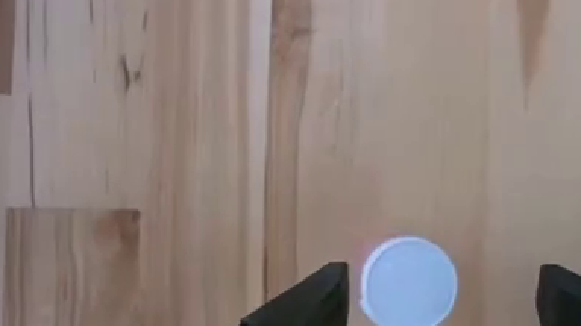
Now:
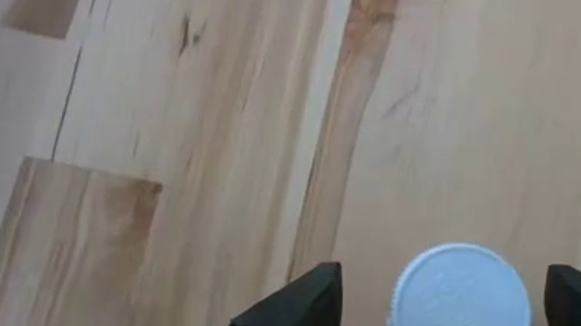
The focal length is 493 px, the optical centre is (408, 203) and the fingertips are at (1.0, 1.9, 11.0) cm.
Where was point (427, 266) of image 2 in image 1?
[382, 258]
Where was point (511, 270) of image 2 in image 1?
[440, 250]
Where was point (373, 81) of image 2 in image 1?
[303, 91]
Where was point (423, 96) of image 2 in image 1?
[348, 99]
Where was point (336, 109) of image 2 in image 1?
[276, 121]
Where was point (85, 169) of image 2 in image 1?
[67, 209]
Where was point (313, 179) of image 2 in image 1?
[268, 185]
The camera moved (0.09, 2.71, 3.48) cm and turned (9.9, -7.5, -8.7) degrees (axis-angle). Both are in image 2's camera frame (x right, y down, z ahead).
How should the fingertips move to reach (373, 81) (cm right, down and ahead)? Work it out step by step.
In image 1: (303, 91)
Lens distortion: small
Corrected for the turn = (303, 91) rotated by (-9.9, 7.5, 8.7) degrees = (382, 170)
Parallax in y = 170 - 81 = 89 px
Pixels from centre = 170 - 203 = -33 px
Depth = (focal length * move down - pixels from centre * move ahead) / parallax = (493 * 2.71 - (-33) * 3.48) / 89 = (1336.03 - (-114.84)) / 89 = 1450.87 / 89 = 16.3 cm
Right of the camera = (x - centre x) * depth / focal length = (373 - 408) * 16.3 / 493 = -1.2 cm
Down from the camera = (y - centre y) * depth / focal length = (81 - 203) * 16.3 / 493 = -4.0 cm
From the fingertips = (right, down, depth) - fingertips = (-1.2, -4.0, 16.3) - (1.0, 1.9, 11.0) = (-2.2, -5.9, 5.3) cm
Between the fingers? no
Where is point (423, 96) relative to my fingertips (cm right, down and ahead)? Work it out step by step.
In image 1: (348, 99)
Lens distortion: small
Corrected for the turn = (348, 99) rotated by (-9.9, 7.5, 8.7) degrees = (423, 183)
Parallax in y = 183 - 96 = 87 px
Pixels from centre = 183 - 203 = -20 px
Depth = (focal length * move down - pixels from centre * move ahead) / parallax = (493 * 2.71 - (-20) * 3.48) / 87 = (1336.03 - (-69.6)) / 87 = 1405.63 / 87 = 16.2 cm
Right of the camera = (x - centre x) * depth / focal length = (423 - 408) * 16.2 / 493 = 0.5 cm
Down from the camera = (y - centre y) * depth / focal length = (96 - 203) * 16.2 / 493 = -3.5 cm
From the fingertips = (right, down, depth) - fingertips = (0.5, -3.5, 16.2) - (1.0, 1.9, 11.0) = (-0.5, -5.4, 5.2) cm
Between the fingers? no
